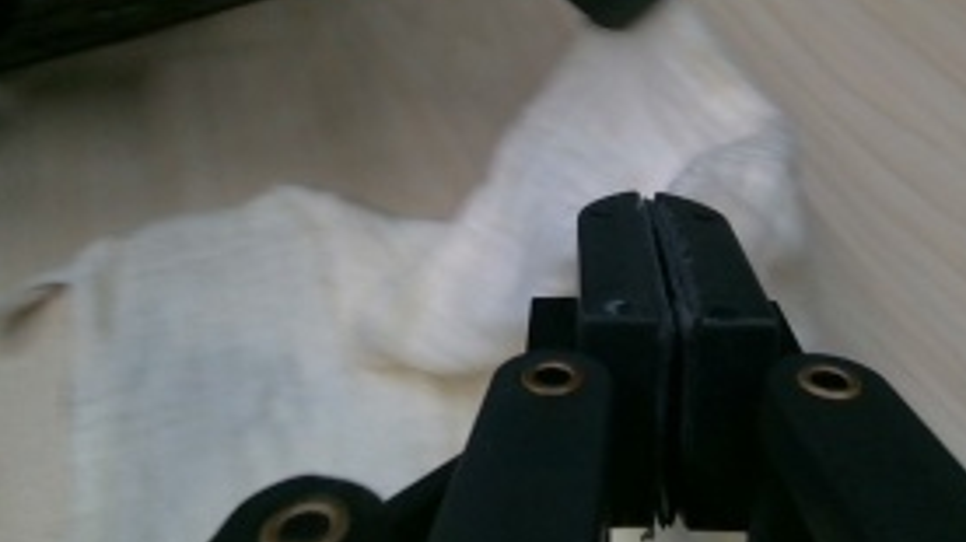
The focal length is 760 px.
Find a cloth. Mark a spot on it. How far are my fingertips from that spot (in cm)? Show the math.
Where the fingertips would meet: pixel (629, 243), depth ≈ 11.2 cm
Cloth: pixel (299, 323), depth ≈ 22.3 cm
Ahead = object depth - fingertip depth = 22.3 - 11.2 = 11.1 cm
Right of the fingertips ≈ -8.8 cm
Down from the fingertips ≈ 3.0 cm
Straight-line distance = √(ahead² + right² + down²) = √(11.1² + (-8.8)² + 3.0²) = 14.5 cm
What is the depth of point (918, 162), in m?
0.251
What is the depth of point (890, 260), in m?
0.227
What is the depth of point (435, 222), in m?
0.244
